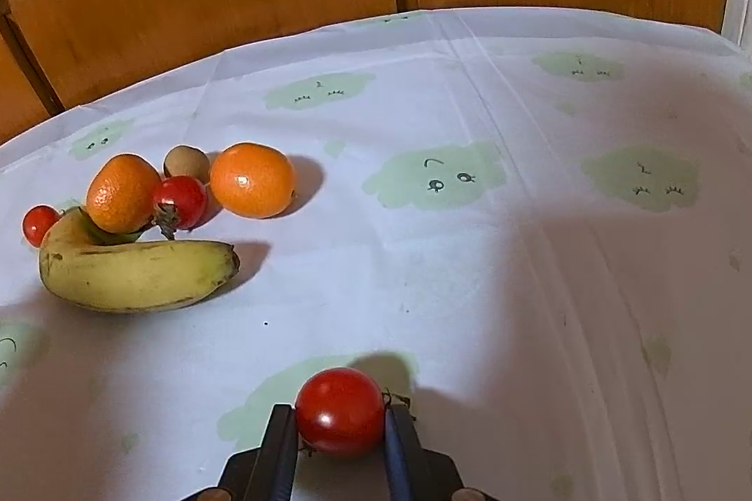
> If a grasp were aimed at the exact centre of this view, on which side of the gripper would the banana be, left or right?
[1] right
[2] left
[2]
> Stretching a string straight from the camera to each, which of the red tomato @ (338, 406) or the orange fruit @ (252, 179) needs less string?
[1] the orange fruit
[2] the red tomato
[2]
> From the camera's view, to catch the banana before it topples sideways into the red tomato @ (338, 406), put the support on its right or left side?
[1] left
[2] right
[2]
> Is the claim 'the orange fruit @ (252, 179) is nearer the camera than the red tomato @ (338, 406)' true?
[1] yes
[2] no
[2]
